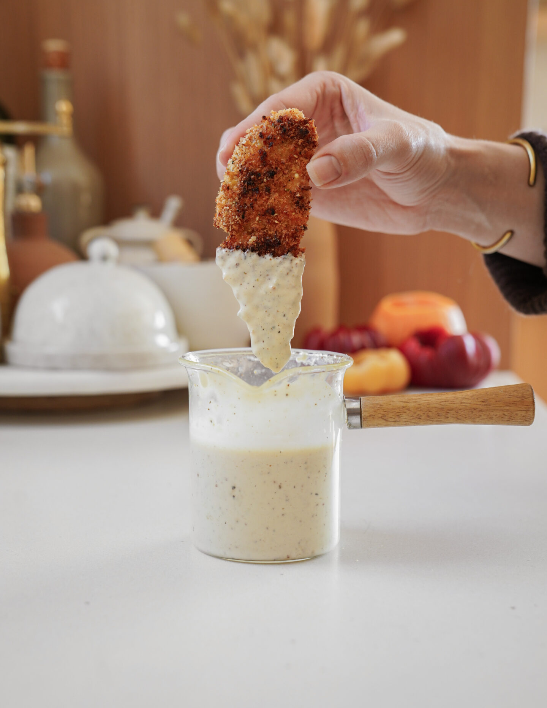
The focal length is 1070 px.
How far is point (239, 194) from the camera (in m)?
0.531
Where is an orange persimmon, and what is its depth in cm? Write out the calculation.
Pixel: (415, 315)
Edge pixels: (370, 318), (463, 313)
Size in the image = √((463 - 370)² + (318 - 313)²) = 93 px
Physical size ≈ 8.2 cm
Depth = focal length × physical size / size in the image = 1070 × 8.2 / 93 = 94.3 cm
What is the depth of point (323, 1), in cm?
91.9
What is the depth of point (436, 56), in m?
1.009
